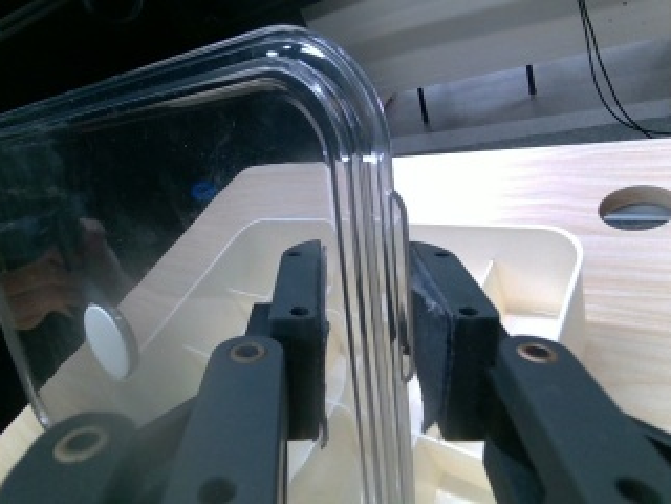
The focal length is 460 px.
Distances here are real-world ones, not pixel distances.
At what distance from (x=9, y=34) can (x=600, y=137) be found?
160.7 cm

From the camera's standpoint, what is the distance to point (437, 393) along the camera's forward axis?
8.1 cm

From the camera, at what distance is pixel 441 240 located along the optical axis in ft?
1.03

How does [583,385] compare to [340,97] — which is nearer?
[583,385]

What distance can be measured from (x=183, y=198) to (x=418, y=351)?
0.403ft

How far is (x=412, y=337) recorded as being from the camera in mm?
94

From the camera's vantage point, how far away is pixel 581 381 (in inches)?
2.56

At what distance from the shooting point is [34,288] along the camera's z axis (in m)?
0.26

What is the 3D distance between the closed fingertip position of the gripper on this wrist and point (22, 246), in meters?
0.23

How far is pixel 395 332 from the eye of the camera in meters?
0.10

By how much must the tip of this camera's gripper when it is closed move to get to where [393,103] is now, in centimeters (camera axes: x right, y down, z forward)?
(25.8, -68.9, 199.5)

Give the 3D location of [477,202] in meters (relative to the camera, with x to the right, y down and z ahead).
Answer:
(0.131, -0.046, 0.428)

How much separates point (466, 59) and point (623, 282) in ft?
4.58

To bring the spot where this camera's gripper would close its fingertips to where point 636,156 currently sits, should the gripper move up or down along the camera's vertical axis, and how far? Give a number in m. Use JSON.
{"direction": "up", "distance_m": 0.085}

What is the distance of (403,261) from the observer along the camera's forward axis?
0.312ft

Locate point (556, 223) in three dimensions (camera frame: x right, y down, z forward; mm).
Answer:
(176, -23, 367)

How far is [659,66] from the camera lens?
1.45 meters

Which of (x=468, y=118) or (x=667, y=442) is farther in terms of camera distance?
(x=468, y=118)

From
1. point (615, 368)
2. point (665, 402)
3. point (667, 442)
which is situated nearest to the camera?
point (667, 442)

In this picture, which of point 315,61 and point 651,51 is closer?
point 315,61

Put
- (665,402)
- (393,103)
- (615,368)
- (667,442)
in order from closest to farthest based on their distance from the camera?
(667,442) → (665,402) → (615,368) → (393,103)

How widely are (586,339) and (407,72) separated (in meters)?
1.51

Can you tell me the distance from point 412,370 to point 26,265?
253 millimetres

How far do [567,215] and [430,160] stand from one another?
0.18m

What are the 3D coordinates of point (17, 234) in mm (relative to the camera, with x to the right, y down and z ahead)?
(-181, -10, 253)

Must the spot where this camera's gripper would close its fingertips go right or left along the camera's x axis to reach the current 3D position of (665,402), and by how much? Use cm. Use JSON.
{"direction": "right", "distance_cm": 17.1}

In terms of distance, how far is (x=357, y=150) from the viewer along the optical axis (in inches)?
3.53
